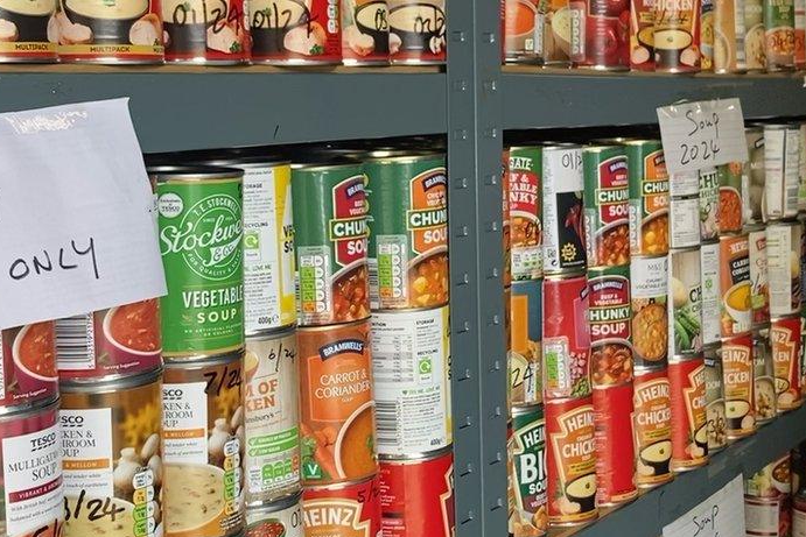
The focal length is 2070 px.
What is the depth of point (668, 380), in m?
1.681
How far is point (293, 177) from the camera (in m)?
1.274
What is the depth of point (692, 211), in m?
1.667
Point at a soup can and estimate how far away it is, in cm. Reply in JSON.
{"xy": [15, 520], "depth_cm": 107.2}
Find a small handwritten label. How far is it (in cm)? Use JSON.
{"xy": [705, 536], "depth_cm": 176.7}
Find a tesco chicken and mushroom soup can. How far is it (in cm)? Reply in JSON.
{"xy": [202, 449], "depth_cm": 119.3}
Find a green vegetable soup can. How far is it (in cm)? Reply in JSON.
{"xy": [201, 260], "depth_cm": 117.0}
